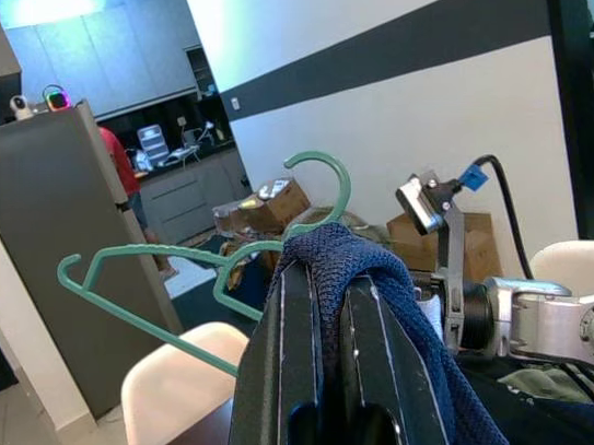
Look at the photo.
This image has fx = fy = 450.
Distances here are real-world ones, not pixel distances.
point-to-point distance the spot at (420, 325)–the spot at (473, 309): 238 millimetres
the spot at (151, 440) depth: 739 millimetres
range to the spot at (473, 309): 305 millimetres
the spot at (409, 366) distance from viewpoint: 73 millimetres
the spot at (539, 350) camera distance: 306 millimetres
the spot at (569, 317) to the spot at (409, 366) straight line: 282 millimetres
the spot at (420, 325) distance from lens: 91 millimetres
